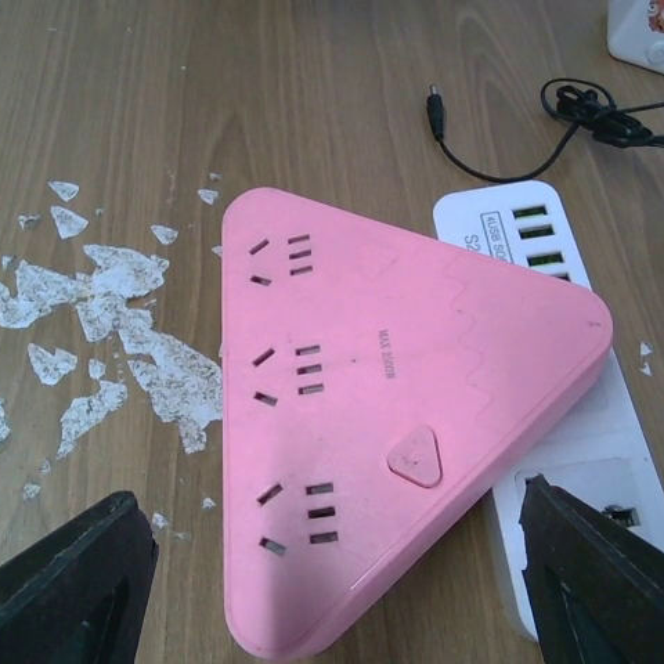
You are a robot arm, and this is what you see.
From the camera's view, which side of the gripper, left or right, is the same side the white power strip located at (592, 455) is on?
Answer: right
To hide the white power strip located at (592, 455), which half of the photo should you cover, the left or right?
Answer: right
